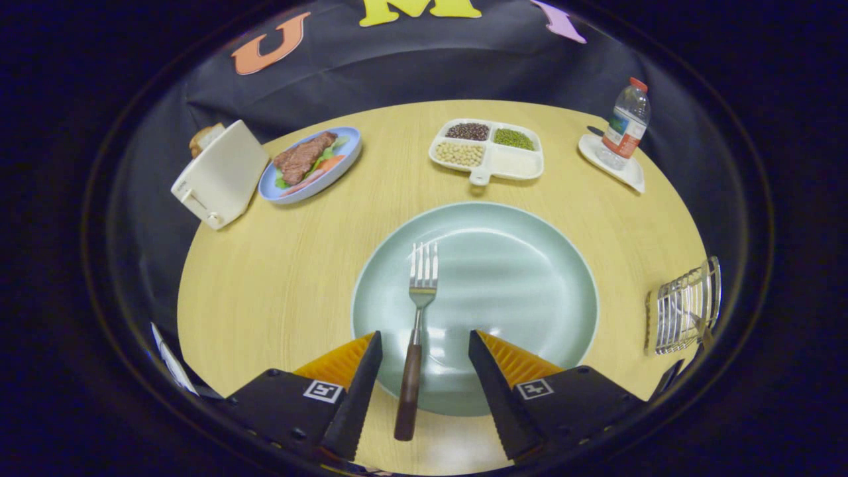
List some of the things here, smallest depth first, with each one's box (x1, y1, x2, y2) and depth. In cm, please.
1. light green plate: [352, 202, 599, 416]; 18.3 cm
2. fork with wooden handle: [394, 243, 438, 441]; 18.7 cm
3. white divided tray: [429, 119, 544, 186]; 25.5 cm
4. blue plate: [258, 127, 362, 204]; 26.7 cm
5. cooked steak: [273, 132, 337, 186]; 27.4 cm

